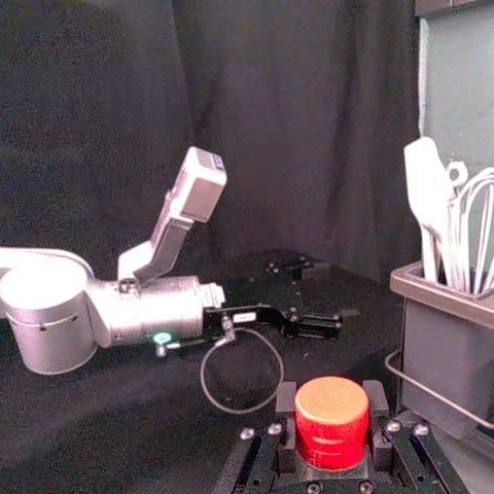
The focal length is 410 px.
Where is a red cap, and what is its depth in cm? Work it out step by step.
Location: (330, 420)
Edge pixels: (332, 376), (332, 470)
Apparent size = 470 - 376 = 94 px
Actual size: about 3.1 cm
Distance = focal length * actual size / apparent size = 410 * 3.1 / 94 = 13.5 cm
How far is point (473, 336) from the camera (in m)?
0.280
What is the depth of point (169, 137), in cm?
71.3
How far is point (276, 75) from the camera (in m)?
0.780
